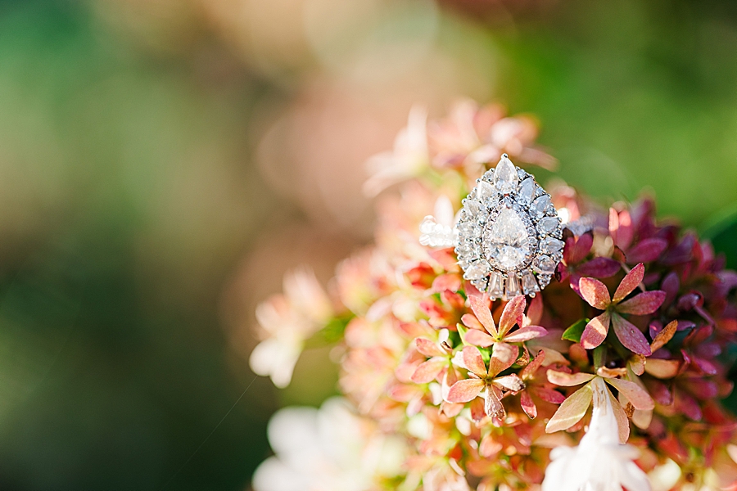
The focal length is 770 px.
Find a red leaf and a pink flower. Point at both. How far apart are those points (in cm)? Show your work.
Red leaf: pixel (643, 303), depth ~ 9.2 cm
Pink flower: pixel (618, 308), depth ~ 9.2 cm
Difference in the image plane ~ 0.3 cm
Depth difference = 9.2 - 9.2 = 0.0 cm
Distance = sqrt(difference in the image plane**2 + depth difference**2) = sqrt(0.3**2 + 0.0**2) = 0.3 cm
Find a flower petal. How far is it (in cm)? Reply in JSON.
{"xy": [620, 418], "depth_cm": 9.0}
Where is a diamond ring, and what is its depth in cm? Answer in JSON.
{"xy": [504, 234], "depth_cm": 9.5}
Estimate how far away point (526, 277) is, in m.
0.093
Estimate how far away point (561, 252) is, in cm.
9.4
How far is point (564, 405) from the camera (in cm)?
9.0
